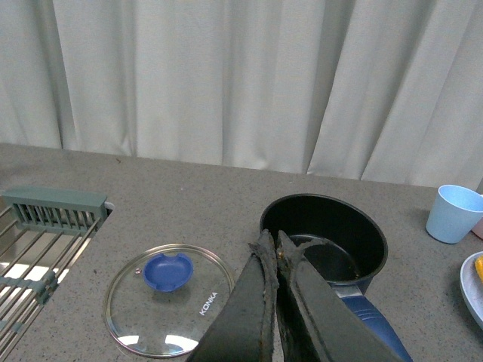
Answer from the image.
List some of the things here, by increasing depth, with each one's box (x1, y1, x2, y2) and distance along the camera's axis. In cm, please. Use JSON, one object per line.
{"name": "glass pot lid", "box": [104, 244, 234, 358], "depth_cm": 37.2}
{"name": "black pot", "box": [260, 194, 388, 293], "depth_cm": 46.4}
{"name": "light blue cup", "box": [426, 185, 483, 244], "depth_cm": 49.2}
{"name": "pink cup", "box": [472, 219, 483, 239], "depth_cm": 54.0}
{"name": "metal dish rack", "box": [0, 186, 109, 361], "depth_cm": 59.4}

